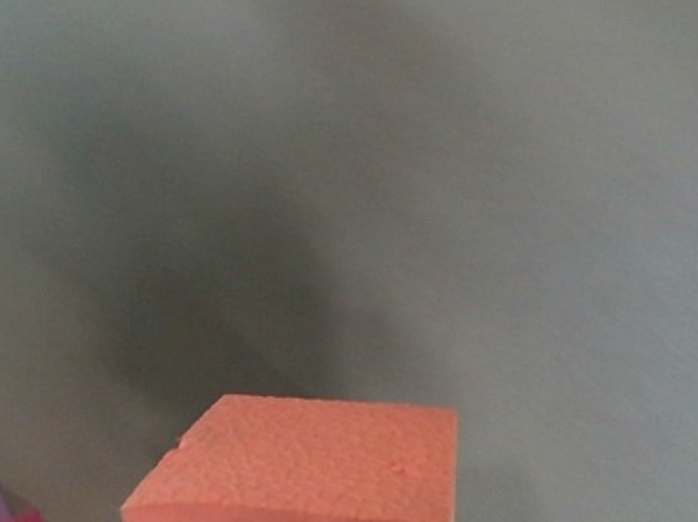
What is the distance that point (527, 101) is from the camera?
264mm

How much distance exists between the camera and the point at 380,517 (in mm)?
124

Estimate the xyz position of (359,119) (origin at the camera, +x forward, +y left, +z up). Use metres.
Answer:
(0.277, -0.004, 0.053)

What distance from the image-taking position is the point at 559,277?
26.2cm

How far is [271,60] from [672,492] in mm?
215

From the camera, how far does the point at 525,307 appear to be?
26.5 centimetres

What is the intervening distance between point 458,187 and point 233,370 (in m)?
0.111

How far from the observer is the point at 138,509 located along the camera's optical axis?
0.422 ft

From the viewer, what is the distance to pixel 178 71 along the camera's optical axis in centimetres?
29.1

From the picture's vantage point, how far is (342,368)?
27.9cm

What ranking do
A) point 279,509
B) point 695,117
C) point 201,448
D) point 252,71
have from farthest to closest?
point 252,71
point 695,117
point 201,448
point 279,509

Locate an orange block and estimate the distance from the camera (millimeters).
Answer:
(302, 488), 133 millimeters

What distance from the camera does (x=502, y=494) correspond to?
0.267 meters

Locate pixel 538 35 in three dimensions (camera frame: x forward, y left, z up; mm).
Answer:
(264, -67, 80)

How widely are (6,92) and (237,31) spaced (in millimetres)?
103

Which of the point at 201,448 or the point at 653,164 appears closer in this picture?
the point at 201,448

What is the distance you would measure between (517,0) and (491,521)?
0.619 feet
